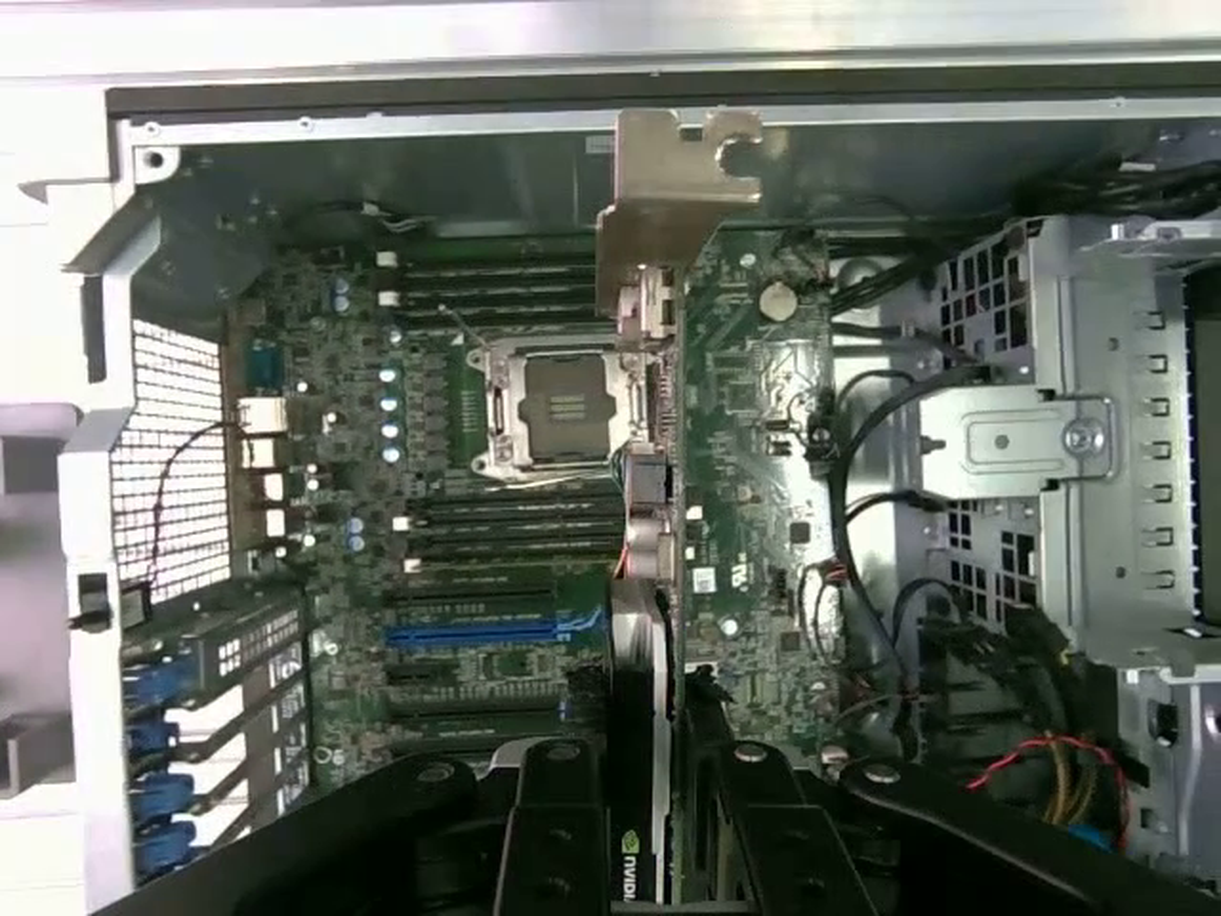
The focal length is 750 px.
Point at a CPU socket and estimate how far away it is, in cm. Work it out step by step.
Location: (565, 395)
Edges: (555, 335), (560, 478)
Size in the image = √((560 − 555)² + (478 − 335)²) = 143 px
True size ≈ 7.5 cm
Distance from the camera = focal length × true size / size in the image = 750 × 7.5 / 143 = 39.3 cm
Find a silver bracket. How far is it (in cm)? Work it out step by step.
Location: (998, 443)
Edges: (925, 444), (1113, 438)
Size in the image = √((1113 − 925)² + (444 − 438)²) = 188 px
True size ≈ 8.4 cm
Distance from the camera = focal length × true size / size in the image = 750 × 8.4 / 188 = 33.5 cm
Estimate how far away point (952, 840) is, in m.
0.087
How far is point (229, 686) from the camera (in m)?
0.308
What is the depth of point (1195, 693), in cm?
28.6
